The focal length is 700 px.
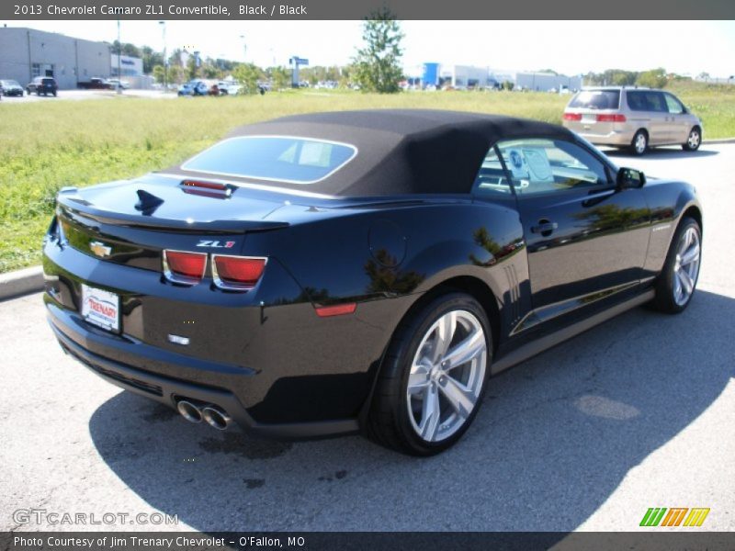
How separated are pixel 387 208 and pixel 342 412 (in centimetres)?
88

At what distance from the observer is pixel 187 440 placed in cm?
332

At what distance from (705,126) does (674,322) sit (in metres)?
27.5

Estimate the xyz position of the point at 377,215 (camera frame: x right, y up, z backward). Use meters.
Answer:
(0.04, 0.25, -2.92)

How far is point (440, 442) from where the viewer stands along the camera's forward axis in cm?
321

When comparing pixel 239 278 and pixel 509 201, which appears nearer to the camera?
pixel 239 278

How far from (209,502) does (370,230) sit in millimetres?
1283

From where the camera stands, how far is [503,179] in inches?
147

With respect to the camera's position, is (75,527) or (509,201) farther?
(509,201)

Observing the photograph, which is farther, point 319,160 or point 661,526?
point 319,160

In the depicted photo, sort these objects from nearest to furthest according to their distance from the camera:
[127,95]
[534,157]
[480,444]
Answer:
1. [480,444]
2. [534,157]
3. [127,95]

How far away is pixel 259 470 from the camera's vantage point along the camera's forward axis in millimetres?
3084

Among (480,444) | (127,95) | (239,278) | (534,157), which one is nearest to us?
(239,278)

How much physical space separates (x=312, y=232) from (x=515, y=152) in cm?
170

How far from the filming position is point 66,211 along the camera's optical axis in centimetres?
320

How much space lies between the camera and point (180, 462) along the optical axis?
3121 mm

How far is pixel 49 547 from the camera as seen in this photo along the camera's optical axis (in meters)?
2.52

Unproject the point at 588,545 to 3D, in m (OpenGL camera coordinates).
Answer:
(0.83, -1.02, -2.62)

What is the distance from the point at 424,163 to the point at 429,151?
0.09m

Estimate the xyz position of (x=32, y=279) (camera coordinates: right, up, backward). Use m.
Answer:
(-2.67, -0.03, -5.55)

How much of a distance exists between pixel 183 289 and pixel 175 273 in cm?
9

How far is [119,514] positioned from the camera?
107 inches

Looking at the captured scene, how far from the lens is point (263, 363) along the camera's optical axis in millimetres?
2580
